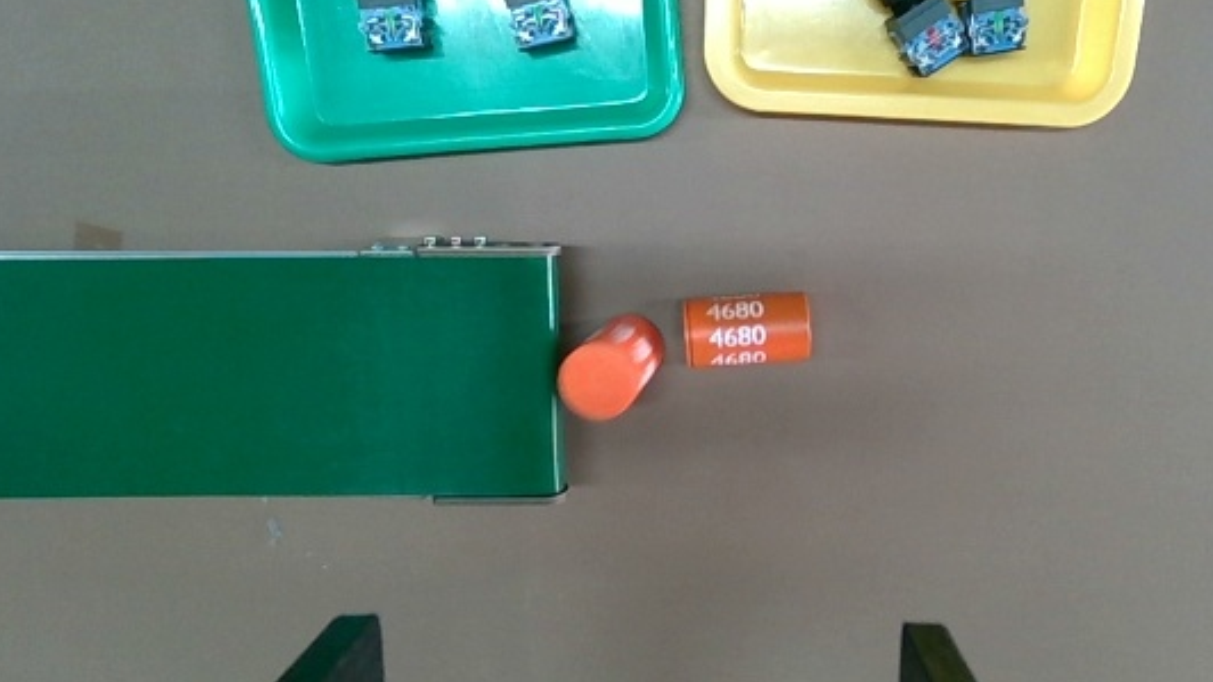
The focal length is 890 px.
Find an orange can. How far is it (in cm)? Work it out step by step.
Location: (755, 329)
Opposite edges: (686, 334), (811, 325)
Apparent size = sqrt((811 - 686)^2 + (334 - 325)^2) = 125 px
Real size ≈ 8.0 cm
Distance from the camera = focal length * real size / apparent size = 890 * 8.0 / 125 = 57.0 cm
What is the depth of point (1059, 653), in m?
0.665
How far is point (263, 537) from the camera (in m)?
0.623
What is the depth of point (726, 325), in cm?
56.3
